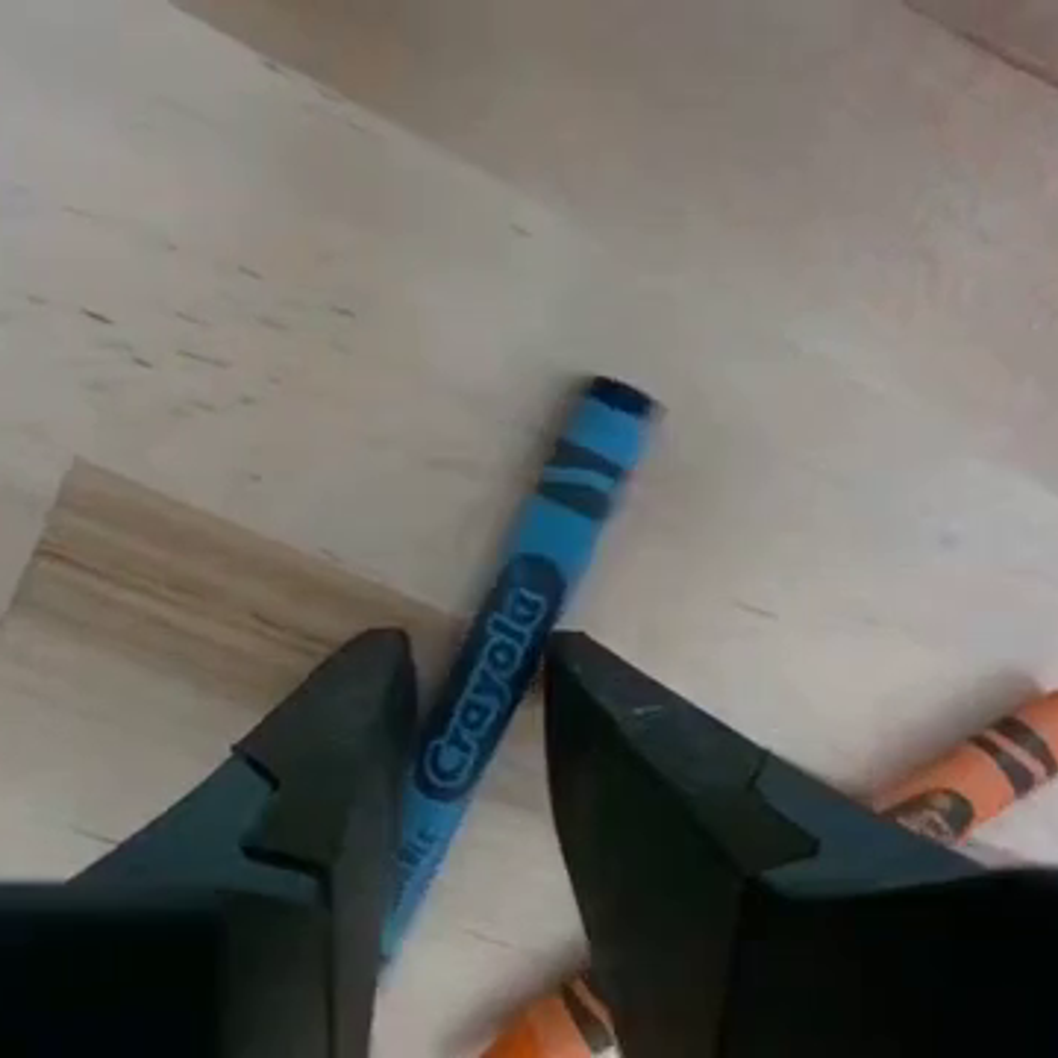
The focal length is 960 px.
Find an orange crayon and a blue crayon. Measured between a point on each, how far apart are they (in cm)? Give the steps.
Orange crayon: at (962, 792), depth ≈ 11.7 cm
Blue crayon: at (595, 456), depth ≈ 10.3 cm
Gap in the image plane ≈ 6.3 cm
Depth gap = 11.7 − 10.3 = 1.4 cm
Distance = √(gap in the image plane² + depth gap²) = √(6.3² + 1.4²) = 6.5 cm
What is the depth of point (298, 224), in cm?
9.6
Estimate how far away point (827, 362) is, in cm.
10.8
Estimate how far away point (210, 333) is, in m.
0.097
